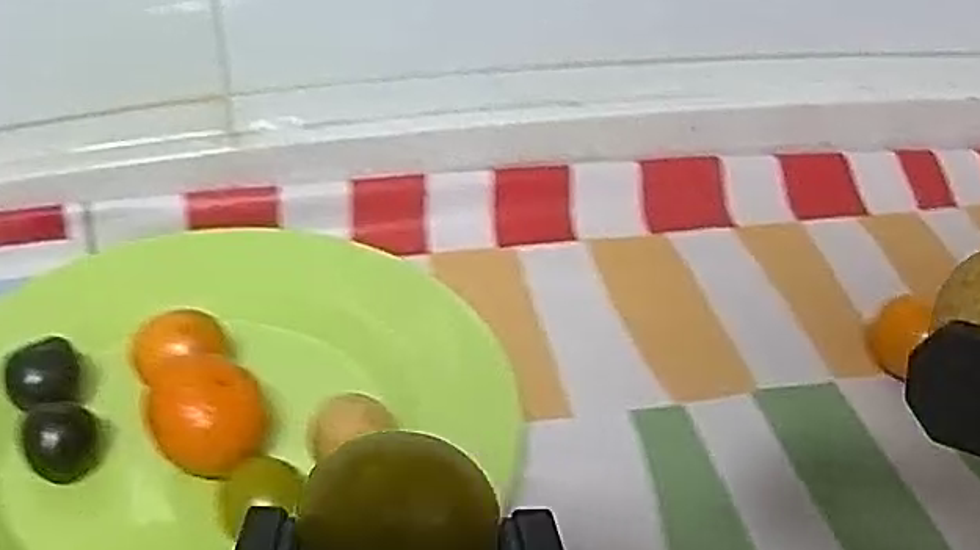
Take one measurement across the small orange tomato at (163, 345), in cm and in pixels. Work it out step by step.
True size ≈ 3.4 cm
Opposite edges: (131, 358), (220, 323)
Size in the image = √((220 − 131)² + (358 − 323)²) = 96 px
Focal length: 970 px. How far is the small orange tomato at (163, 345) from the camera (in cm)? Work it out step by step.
Distance from the camera = focal length × true size / size in the image = 970 × 3.4 / 96 = 34.4 cm
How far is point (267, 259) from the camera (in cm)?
38.6
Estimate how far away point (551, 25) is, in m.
0.42
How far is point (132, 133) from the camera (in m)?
0.42
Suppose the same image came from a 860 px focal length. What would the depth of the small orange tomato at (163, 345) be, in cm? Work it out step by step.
Distance from the camera = focal length × true size / size in the image = 860 × 3.4 / 96 = 30.5 cm
